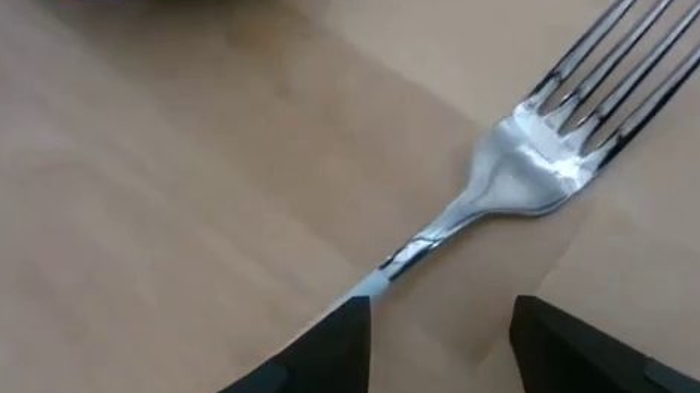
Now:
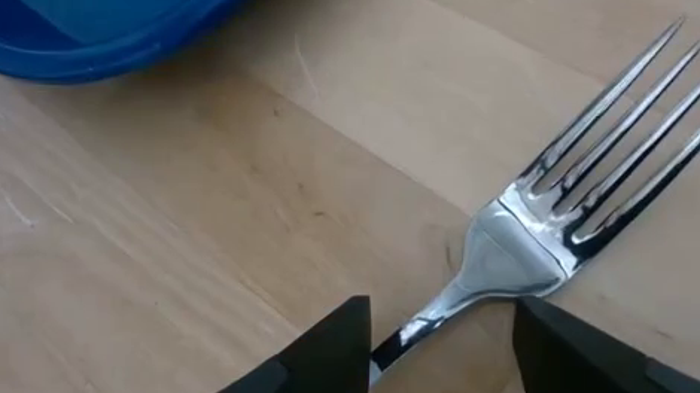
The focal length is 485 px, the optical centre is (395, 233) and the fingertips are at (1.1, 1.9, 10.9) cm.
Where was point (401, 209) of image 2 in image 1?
[417, 126]
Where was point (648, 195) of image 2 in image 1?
[650, 113]
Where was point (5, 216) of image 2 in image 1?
[31, 130]
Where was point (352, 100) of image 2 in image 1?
[376, 21]
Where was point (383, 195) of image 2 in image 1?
[402, 113]
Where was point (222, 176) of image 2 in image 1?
[247, 97]
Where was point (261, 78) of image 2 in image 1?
[288, 1]
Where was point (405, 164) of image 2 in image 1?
[424, 83]
